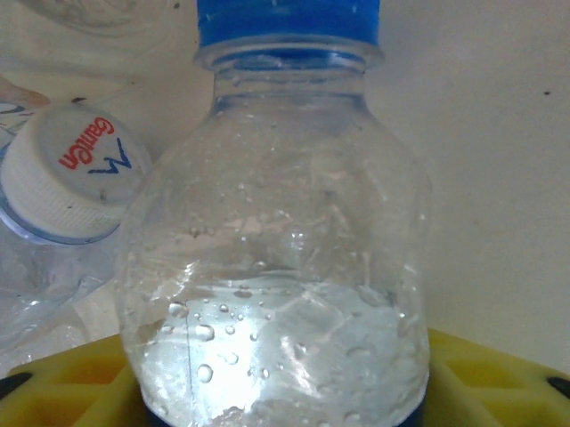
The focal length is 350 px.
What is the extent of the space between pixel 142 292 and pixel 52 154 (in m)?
0.04

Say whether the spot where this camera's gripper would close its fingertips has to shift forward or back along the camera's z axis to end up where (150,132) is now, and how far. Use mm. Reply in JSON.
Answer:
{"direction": "forward", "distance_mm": 18}

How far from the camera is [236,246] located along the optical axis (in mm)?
65

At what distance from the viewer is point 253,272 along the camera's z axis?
0.06 m

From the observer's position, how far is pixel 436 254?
0.08 meters

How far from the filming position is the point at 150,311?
6.5 centimetres

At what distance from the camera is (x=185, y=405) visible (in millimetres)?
60

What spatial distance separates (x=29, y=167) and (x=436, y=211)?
3.57 inches

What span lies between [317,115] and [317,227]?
2.4 centimetres

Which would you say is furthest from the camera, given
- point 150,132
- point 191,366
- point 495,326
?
point 150,132

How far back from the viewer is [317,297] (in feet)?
0.20

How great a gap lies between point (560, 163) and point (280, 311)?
6.2 centimetres

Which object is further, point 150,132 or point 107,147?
point 150,132

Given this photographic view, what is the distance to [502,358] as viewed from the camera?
0.07 metres

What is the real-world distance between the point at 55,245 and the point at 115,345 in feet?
0.10

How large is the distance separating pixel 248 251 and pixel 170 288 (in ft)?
0.05

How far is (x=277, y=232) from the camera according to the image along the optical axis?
6.5 cm

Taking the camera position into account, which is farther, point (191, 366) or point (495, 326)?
point (495, 326)

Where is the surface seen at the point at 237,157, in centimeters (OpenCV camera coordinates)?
(-0.9, -1.2, 7.1)

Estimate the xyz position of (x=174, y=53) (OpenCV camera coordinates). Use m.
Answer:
(-0.031, -0.045, 0.097)

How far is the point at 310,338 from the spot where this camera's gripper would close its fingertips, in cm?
3.7

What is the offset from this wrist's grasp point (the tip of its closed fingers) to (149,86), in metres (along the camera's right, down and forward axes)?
(-0.043, -0.073, 0.013)

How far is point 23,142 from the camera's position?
7.5cm

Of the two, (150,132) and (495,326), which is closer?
(495,326)

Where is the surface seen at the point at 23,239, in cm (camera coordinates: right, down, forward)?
(-6.2, 0.6, 8.3)

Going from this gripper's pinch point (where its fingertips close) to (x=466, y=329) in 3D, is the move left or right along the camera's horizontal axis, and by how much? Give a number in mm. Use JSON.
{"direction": "right", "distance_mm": 43}

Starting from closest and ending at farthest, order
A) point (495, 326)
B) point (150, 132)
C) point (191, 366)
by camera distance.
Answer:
point (191, 366), point (495, 326), point (150, 132)
